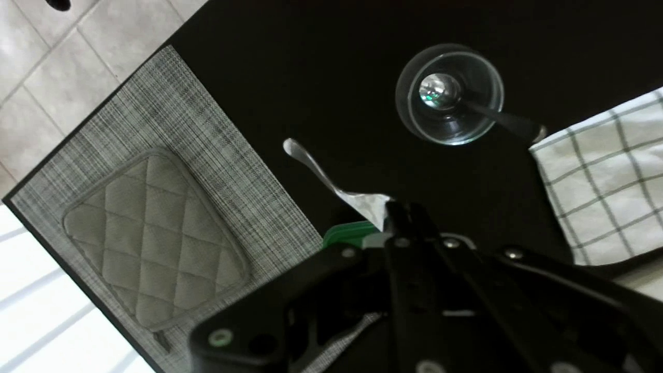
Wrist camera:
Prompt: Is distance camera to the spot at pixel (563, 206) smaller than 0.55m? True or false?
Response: true

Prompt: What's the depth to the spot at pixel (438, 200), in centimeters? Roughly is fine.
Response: 43cm

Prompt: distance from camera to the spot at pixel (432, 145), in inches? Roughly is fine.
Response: 16in

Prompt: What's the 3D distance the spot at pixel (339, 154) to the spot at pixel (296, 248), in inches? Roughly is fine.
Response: 5in

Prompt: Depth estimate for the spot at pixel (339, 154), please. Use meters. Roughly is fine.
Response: 0.43m

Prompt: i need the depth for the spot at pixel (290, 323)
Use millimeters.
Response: 95mm

